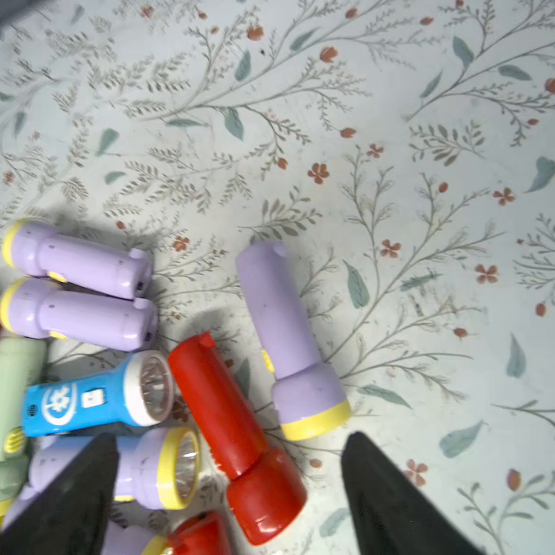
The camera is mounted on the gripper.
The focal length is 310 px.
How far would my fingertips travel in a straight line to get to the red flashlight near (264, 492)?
about 4.7 in
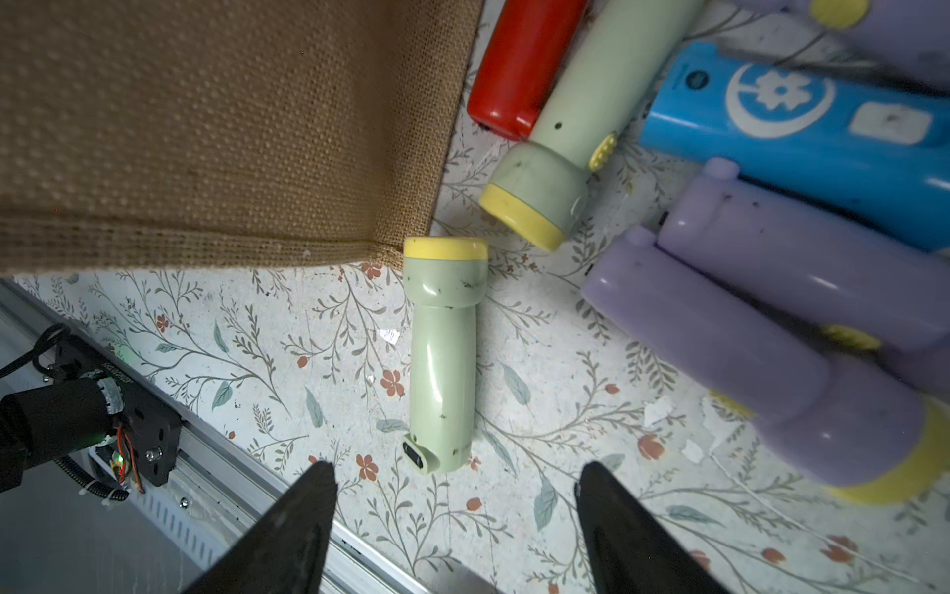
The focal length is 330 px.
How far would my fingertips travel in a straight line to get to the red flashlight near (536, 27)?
about 6.9 in
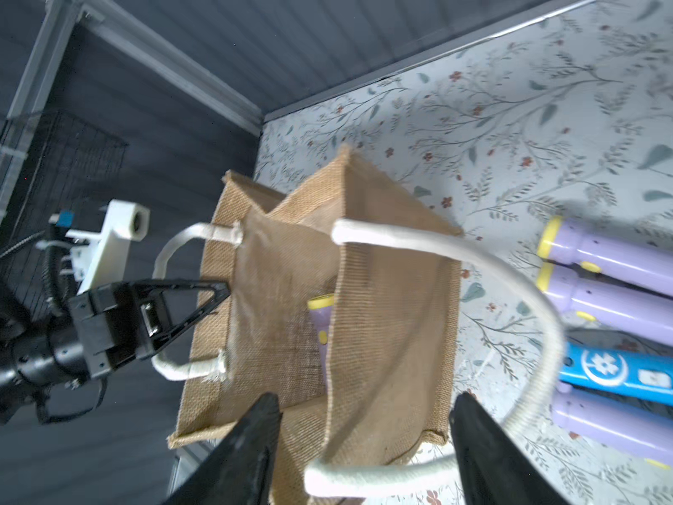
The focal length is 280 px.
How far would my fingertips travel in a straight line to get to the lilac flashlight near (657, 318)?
about 11.4 in
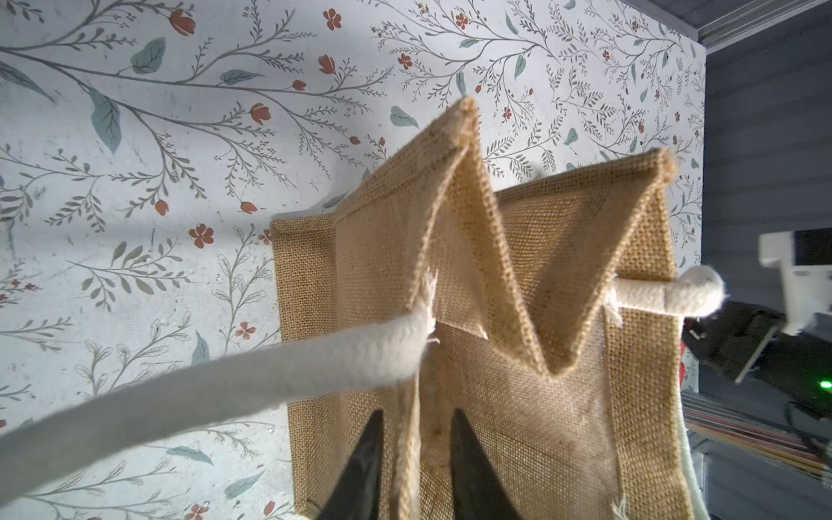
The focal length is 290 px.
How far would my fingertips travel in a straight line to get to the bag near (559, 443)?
about 4.7 in
